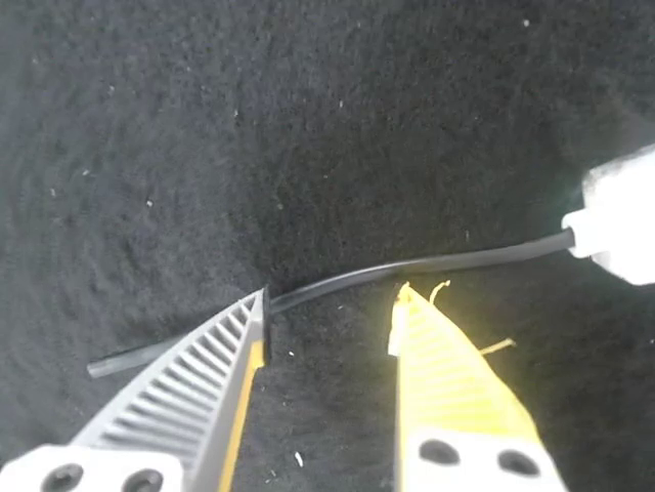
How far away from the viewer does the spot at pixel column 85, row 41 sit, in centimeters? Its depth is about 11.6 cm.
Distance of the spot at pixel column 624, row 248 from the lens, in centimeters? I'd estimate 11.3 cm.
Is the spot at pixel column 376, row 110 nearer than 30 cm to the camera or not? yes
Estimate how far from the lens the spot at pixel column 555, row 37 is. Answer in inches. I'd estimate 4.7 in.
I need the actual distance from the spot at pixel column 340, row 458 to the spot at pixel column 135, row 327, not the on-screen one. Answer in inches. Around 3.0 in, point to point.
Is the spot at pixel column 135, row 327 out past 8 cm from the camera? yes
